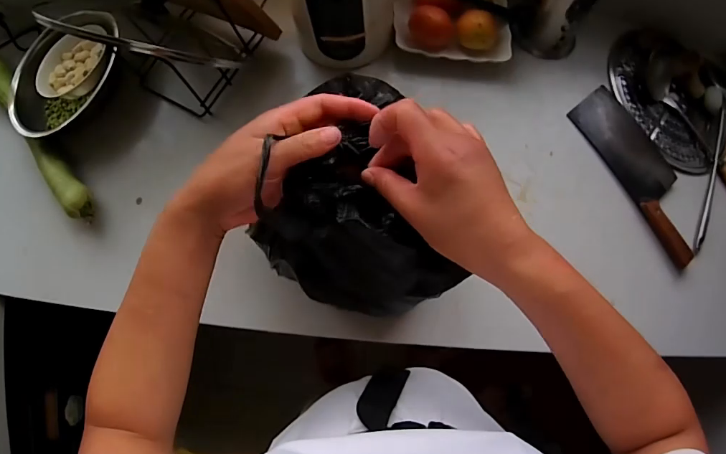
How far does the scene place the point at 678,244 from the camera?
56.0 cm

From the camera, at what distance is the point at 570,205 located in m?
0.605

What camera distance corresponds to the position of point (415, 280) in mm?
326

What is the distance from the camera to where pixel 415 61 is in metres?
0.652

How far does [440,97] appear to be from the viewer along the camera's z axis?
0.652 metres

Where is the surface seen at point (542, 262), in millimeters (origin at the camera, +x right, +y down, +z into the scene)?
(115, 20, 267)

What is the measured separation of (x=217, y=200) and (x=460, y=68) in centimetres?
49.3

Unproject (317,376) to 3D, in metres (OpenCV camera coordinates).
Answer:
(-0.136, 0.448, 1.268)

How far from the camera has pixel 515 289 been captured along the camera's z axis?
27.1 cm

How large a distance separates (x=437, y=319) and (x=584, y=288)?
13.20 inches

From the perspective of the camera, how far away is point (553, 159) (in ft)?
2.001

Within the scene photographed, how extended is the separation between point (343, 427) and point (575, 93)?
1.960 ft

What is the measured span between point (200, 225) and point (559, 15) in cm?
57.5

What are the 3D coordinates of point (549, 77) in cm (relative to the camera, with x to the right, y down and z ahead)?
(30.1, -25.0, 64.6)

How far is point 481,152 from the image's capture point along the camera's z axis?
292mm

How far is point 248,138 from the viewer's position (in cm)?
29.7

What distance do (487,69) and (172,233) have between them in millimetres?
550
